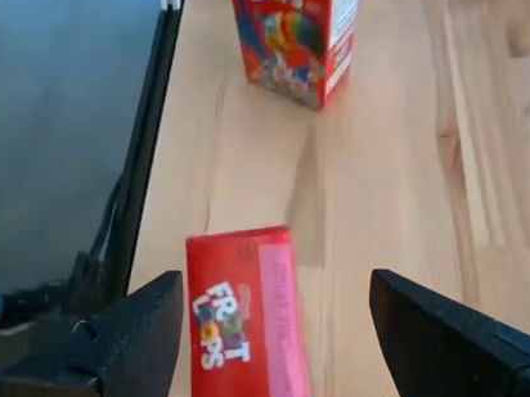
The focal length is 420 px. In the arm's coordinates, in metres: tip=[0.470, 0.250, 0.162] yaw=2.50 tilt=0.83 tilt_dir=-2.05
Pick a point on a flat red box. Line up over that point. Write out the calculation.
Flat red box: at (245, 329)
Spot straight below the gripper: (292, 318)
Gap right in the image ≈ -0.016 m
Gap up in the image ≈ -0.003 m
Image right, in the arm's axes = (cos(yaw), sin(yaw)) = (cos(2.50), sin(2.50)) = (-0.801, 0.598)
Image up, in the arm's axes = (-sin(yaw), cos(yaw)) = (-0.598, -0.801)
Move = gap right × image right + gap up × image up = -0.016 × (-0.801, 0.598) + (-0.003) × (-0.598, -0.801) = (0.015, -0.007) m
Target = tip + move = (0.470, 0.250) + (0.015, -0.007) = (0.485, 0.243) m
Length of the move = √(0.015² + (-0.007)²) = 0.017 m
Lined up already (within 0.02 m)? 0.017 < 0.02, so yes
